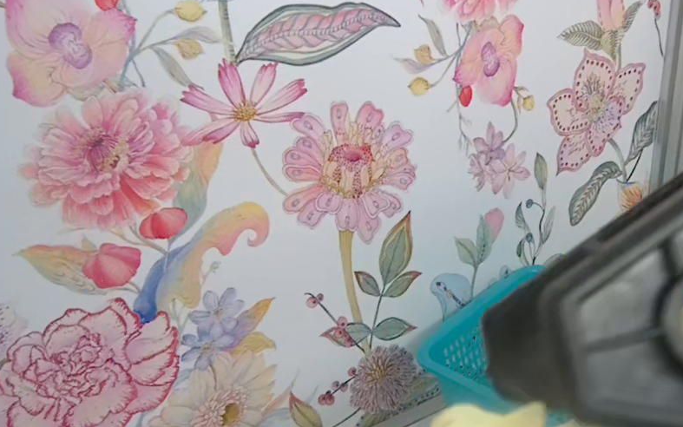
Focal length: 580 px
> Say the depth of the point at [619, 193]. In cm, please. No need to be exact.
The point at [619, 193] sits about 80 centimeters away.
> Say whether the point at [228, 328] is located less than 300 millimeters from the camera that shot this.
Nope.
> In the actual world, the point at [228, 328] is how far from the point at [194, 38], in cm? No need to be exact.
26 centimeters or so.
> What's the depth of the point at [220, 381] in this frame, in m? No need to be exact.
0.63 meters, roughly.
